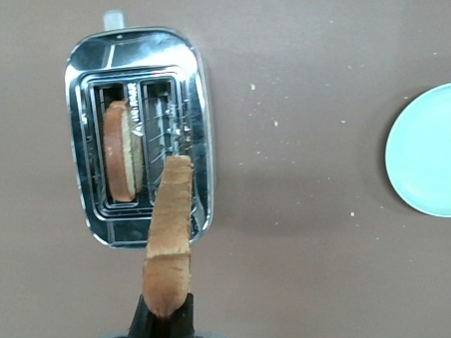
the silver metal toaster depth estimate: 0.408 m
